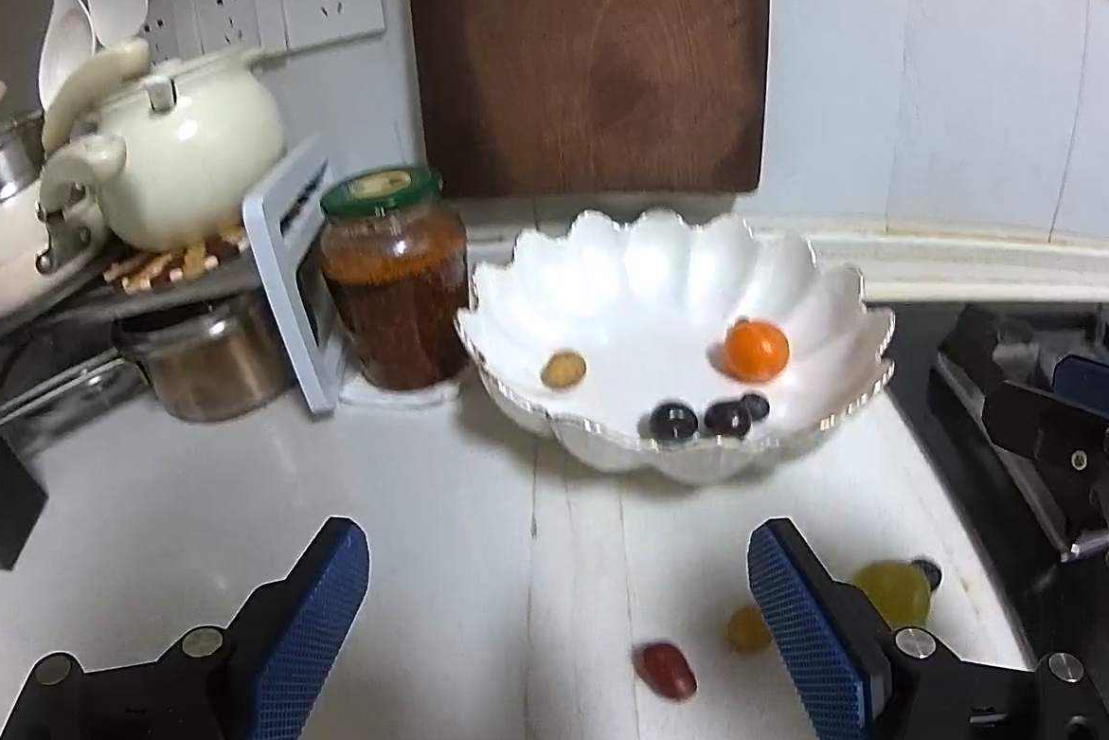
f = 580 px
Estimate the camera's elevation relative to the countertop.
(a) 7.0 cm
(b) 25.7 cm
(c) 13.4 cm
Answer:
b
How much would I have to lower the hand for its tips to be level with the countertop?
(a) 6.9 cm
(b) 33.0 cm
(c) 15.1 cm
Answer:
c
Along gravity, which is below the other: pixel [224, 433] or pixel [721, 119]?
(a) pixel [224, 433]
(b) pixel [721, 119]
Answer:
a
